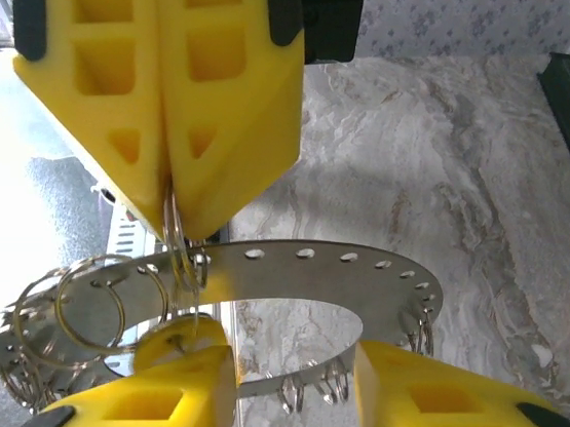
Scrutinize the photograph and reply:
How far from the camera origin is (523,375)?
36.7 centimetres

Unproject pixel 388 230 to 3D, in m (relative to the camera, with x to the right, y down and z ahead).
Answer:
(0.120, 0.020, 0.462)

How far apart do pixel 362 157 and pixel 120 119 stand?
488 mm

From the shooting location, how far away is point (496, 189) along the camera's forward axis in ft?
1.68

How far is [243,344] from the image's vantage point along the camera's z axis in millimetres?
373

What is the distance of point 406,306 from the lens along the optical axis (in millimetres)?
110

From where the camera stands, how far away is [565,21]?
748mm

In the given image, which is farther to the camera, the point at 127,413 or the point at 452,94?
the point at 452,94

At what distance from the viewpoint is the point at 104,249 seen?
430 millimetres

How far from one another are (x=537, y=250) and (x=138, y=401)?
0.50 metres

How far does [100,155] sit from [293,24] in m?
0.04

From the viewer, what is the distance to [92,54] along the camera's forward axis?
0.232 feet

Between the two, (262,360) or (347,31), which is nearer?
(347,31)

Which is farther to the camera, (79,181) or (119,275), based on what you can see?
(79,181)

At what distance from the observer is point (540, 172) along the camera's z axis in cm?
53.4

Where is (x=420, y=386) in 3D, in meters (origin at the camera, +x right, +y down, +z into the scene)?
(0.024, 0.031, 0.070)

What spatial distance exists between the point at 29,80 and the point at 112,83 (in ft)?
0.04
